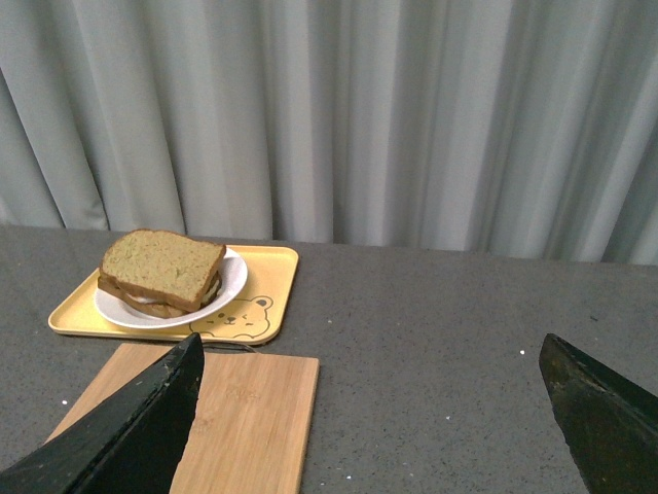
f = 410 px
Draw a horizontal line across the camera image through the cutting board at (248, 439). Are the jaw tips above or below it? Above.
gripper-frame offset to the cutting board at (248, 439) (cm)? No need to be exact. Left by 8 cm; down by 26 cm; forward by 16 cm.
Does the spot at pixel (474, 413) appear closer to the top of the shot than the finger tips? No.
